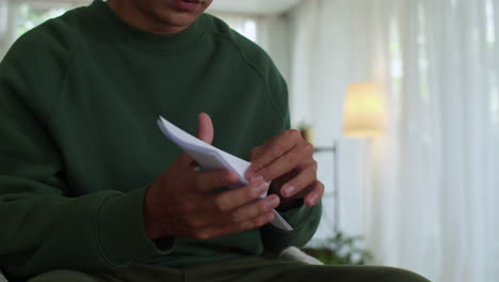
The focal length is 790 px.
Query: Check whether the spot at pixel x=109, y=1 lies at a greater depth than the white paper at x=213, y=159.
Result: Yes
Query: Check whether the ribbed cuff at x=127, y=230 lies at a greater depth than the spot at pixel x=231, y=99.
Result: No
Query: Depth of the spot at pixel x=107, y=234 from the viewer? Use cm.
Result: I'd estimate 101.8 cm.
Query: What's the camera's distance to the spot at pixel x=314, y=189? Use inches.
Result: I'd say 43.4 in.
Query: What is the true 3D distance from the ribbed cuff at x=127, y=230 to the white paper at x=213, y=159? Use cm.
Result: Approximately 18.3 cm.
